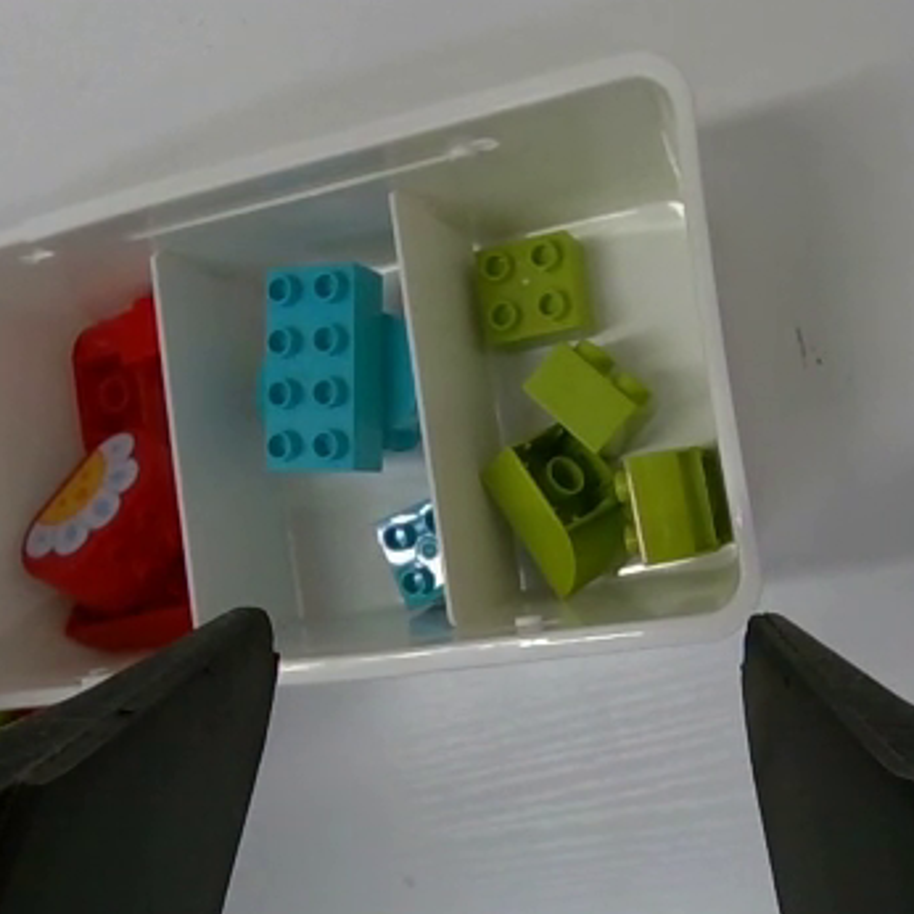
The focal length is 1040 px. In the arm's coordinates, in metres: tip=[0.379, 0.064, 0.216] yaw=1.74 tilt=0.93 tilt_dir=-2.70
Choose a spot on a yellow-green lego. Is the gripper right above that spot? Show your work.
Yellow-green lego: at (582, 389)
Going straight down, the gripper lands at: (704, 576)
Offset right in the image ~ -0.039 m
Offset up in the image ~ 0.054 m
Image right, in the arm's axes = (cos(yaw), sin(yaw)) = (cos(1.74), sin(1.74)) = (-0.168, 0.986)
Image up, in the arm's axes = (-sin(yaw), cos(yaw)) = (-0.986, -0.168)
Move = offset right * image right + offset up * image up = -0.039 * (-0.168, 0.986) + 0.054 * (-0.986, -0.168) = (-0.047, -0.048) m
Target = tip + move = (0.379, 0.064) + (-0.047, -0.048) = (0.332, 0.016) m
Length of the move = sqrt((-0.047)**2 + (-0.048)**2) = 0.067 m
Lined up (within 0.02 m)? 0.067 >= 0.02, so no
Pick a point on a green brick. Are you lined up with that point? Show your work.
Green brick: at (669, 490)
Going straight down, the gripper lands at: (704, 576)
Offset right in the image ~ -0.011 m
Offset up in the image ~ 0.024 m
Image right, in the arm's axes = (cos(yaw), sin(yaw)) = (cos(1.74), sin(1.74)) = (-0.168, 0.986)
Image up, in the arm's axes = (-sin(yaw), cos(yaw)) = (-0.986, -0.168)
Move = offset right * image right + offset up * image up = -0.011 * (-0.168, 0.986) + 0.024 * (-0.986, -0.168) = (-0.022, -0.015) m
Target = tip + move = (0.379, 0.064) + (-0.022, -0.015) = (0.357, 0.049) m
Length of the move = sqrt((-0.022)**2 + (-0.015)**2) = 0.027 m
Lined up (within 0.02 m)? 0.027 >= 0.02, so no
